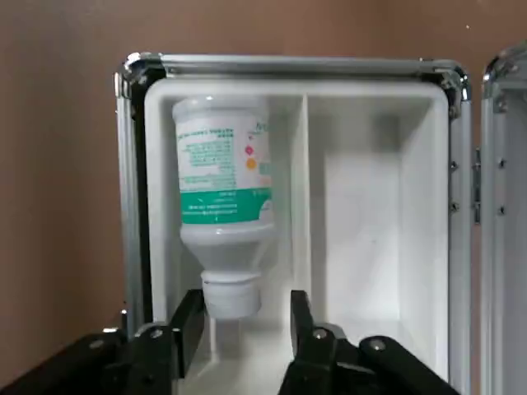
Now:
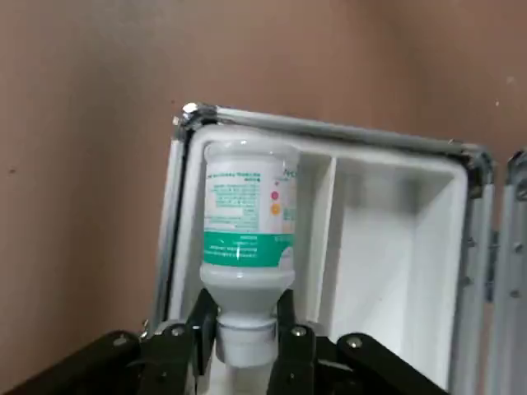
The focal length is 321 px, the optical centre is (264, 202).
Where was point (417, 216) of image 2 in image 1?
[401, 151]
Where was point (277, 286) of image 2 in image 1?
[260, 239]
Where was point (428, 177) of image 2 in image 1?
[404, 105]
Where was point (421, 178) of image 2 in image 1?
[397, 108]
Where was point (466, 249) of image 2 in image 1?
[450, 175]
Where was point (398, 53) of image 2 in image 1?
out of view
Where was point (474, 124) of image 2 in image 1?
[447, 53]
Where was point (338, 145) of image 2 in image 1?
[306, 82]
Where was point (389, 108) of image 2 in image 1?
[358, 47]
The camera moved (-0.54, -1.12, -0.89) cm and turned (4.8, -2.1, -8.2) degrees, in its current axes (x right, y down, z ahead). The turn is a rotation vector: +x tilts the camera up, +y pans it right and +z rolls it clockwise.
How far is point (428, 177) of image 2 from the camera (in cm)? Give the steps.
Same point in image 1: (404, 105)
Lens distortion: small
Corrected for the turn = (404, 105) rotated by (-4.8, 2.1, 8.2) degrees = (426, 154)
Shift in y = 154 - 177 = -23 px
Pixels from centre = 154 - 202 = -48 px
Depth = (focal length * move down - pixels from centre * move ahead) / shift = (321 * (-1.12) - (-48) * (-0.89)) / (-23) = (-359.52 - 42.72) / (-23) = -402.24 / (-23) = 17.5 cm
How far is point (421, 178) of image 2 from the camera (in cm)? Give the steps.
Same point in image 1: (397, 108)
Lens distortion: small
Corrected for the turn = (397, 108) rotated by (-4.8, 2.1, 8.2) degrees = (419, 156)
Shift in y = 156 - 178 = -22 px
Pixels from centre = 156 - 202 = -46 px
Depth = (focal length * move down - pixels from centre * move ahead) / shift = (321 * (-1.12) - (-46) * (-0.89)) / (-22) = (-359.52 - 40.94) / (-22) = -400.46 / (-22) = 18.2 cm
